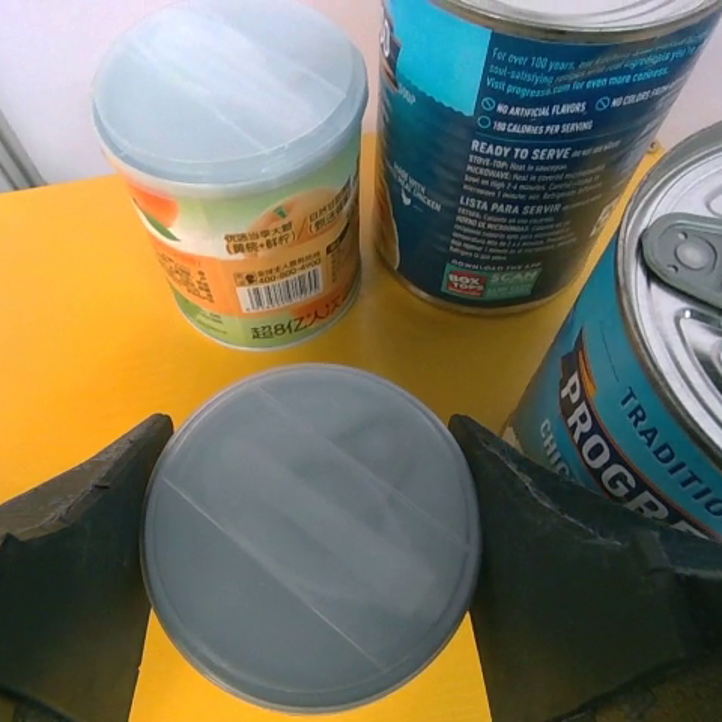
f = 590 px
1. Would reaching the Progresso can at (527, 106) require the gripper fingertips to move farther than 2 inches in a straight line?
yep
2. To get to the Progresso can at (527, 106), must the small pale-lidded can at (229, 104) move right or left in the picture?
right
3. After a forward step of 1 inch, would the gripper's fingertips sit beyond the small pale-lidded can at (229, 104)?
nope
